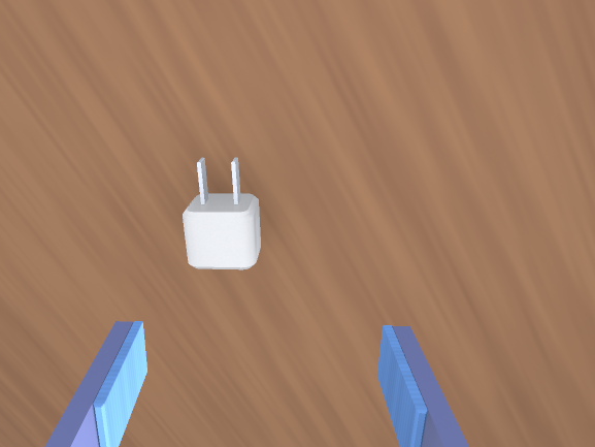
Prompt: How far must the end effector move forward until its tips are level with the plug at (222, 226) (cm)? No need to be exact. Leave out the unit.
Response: 7

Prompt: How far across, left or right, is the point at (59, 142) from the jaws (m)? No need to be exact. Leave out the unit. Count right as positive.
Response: -0.08

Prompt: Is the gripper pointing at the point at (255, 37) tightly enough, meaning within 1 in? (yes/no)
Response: No

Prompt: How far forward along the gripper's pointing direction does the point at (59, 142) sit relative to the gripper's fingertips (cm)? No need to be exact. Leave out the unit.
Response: 10

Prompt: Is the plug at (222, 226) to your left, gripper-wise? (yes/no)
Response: Yes

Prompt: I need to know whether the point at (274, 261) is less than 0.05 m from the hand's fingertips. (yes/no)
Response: No

